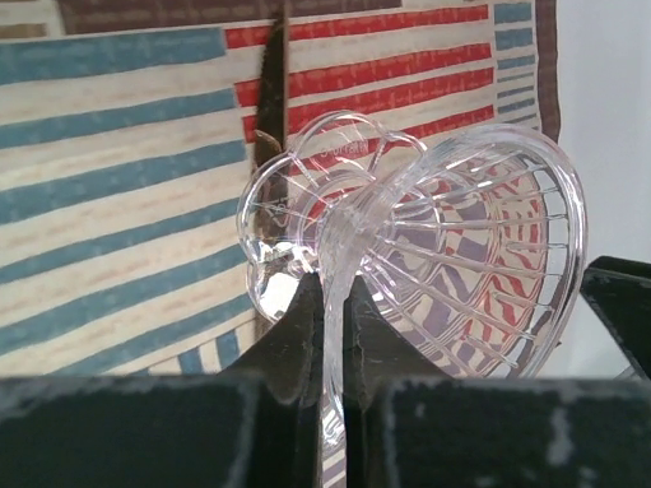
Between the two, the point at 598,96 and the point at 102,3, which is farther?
the point at 598,96

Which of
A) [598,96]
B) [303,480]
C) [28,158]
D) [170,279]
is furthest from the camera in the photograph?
[598,96]

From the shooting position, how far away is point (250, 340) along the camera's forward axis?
0.896ft

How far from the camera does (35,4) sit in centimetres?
18.6

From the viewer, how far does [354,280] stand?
137 millimetres

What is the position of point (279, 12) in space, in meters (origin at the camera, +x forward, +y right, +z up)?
(0.243, -0.023, 0.116)

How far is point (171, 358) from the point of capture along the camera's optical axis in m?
0.247

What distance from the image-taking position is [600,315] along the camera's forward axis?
246 millimetres

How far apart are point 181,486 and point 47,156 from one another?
0.199 m

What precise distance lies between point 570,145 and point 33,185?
404 mm

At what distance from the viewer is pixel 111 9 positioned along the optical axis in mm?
201

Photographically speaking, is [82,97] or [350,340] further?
[82,97]

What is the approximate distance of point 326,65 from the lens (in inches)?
10.43

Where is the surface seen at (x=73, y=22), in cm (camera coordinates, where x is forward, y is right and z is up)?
(19.4, -10.0, 8.8)

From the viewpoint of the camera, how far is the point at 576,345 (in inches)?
19.71

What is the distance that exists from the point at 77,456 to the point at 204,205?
0.707ft

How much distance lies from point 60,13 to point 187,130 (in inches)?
2.61

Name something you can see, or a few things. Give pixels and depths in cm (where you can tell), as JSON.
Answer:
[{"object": "knife", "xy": [273, 83], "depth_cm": 24.8}, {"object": "clear ribbed glass bowl", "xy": [454, 236]}]
